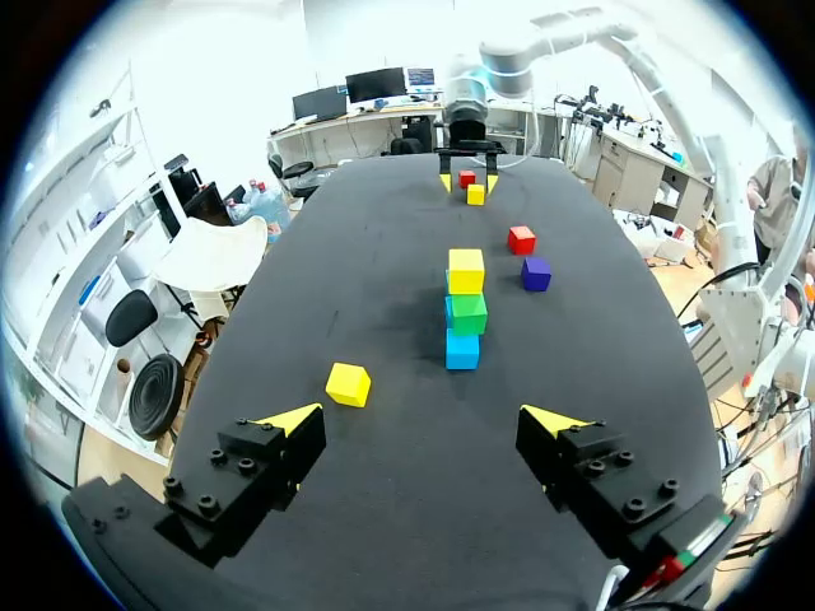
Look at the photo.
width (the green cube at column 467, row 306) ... 3.1 cm
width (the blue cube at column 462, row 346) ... 3.1 cm
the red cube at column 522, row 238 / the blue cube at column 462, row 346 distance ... 20.2 cm
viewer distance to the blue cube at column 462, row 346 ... 24.6 cm
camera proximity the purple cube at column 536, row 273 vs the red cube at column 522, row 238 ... the purple cube
